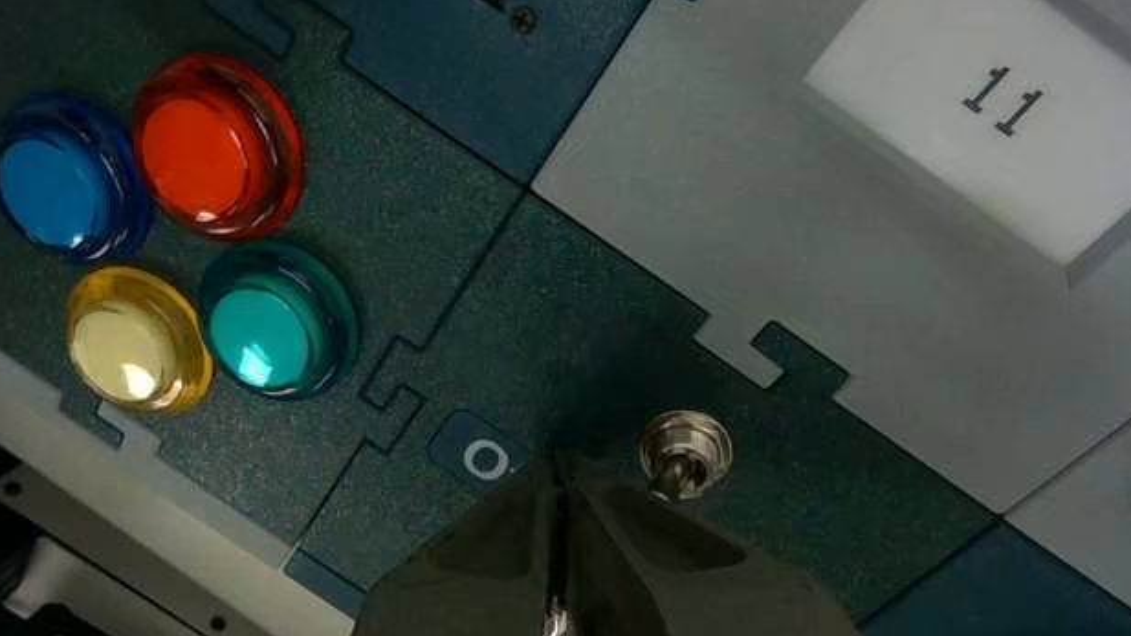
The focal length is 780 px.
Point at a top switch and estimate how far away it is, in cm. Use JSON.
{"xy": [682, 451], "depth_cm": 13.9}
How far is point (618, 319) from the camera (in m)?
0.14
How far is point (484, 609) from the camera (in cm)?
7.9
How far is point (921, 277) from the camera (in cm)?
12.1
